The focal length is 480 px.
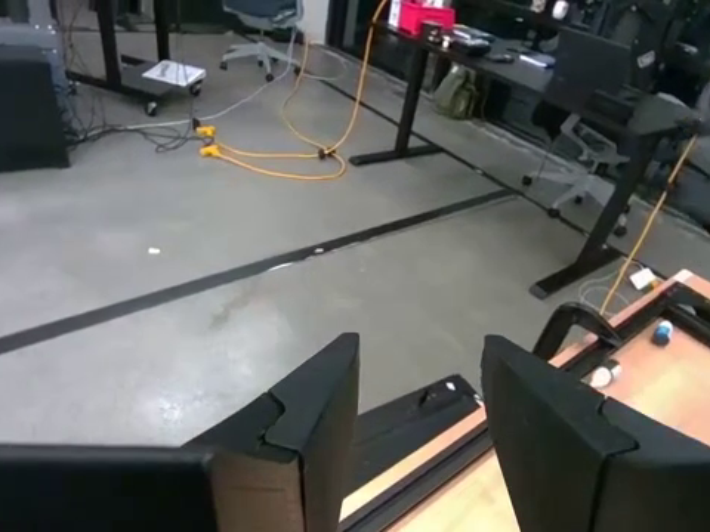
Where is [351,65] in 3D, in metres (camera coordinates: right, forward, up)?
(-0.032, 4.645, 1.939)

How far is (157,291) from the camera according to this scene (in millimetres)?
1742

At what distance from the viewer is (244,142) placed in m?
2.868

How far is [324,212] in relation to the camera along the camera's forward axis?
2.376m

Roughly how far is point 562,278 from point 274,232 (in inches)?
52.69

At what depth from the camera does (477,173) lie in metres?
3.043

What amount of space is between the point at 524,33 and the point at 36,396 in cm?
362.5

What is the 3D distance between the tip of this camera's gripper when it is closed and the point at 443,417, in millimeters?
825

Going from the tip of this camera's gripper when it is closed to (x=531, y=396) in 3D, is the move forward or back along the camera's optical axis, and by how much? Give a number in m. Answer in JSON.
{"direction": "back", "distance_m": 0.032}

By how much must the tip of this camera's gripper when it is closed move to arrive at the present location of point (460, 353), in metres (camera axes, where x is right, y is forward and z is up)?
(0.368, 1.602, -0.298)

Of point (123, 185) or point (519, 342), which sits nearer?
point (519, 342)

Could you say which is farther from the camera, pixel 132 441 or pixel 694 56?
pixel 694 56

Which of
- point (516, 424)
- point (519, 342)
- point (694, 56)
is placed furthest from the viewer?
point (694, 56)

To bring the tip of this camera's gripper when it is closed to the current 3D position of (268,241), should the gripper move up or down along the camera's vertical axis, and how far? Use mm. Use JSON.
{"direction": "up", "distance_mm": 126}

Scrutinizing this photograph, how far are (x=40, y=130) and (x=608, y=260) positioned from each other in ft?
9.158

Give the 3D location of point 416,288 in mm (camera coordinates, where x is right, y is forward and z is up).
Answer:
(256, 1982, -96)

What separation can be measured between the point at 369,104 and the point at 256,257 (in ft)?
7.438

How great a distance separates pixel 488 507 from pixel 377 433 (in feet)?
1.536

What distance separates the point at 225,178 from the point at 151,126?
726mm

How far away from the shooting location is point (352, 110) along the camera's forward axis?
142.94 inches

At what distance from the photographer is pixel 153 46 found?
12.252ft

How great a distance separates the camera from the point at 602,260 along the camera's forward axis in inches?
93.18

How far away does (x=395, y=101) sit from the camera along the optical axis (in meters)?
3.994

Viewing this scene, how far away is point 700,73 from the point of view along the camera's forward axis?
9.036 feet

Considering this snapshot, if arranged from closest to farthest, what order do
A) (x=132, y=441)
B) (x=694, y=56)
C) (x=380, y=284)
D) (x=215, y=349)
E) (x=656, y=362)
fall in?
(x=656, y=362) < (x=132, y=441) < (x=215, y=349) < (x=380, y=284) < (x=694, y=56)

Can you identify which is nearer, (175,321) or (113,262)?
(175,321)

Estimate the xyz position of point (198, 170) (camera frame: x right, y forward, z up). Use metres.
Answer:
(-0.806, 2.513, 0.494)
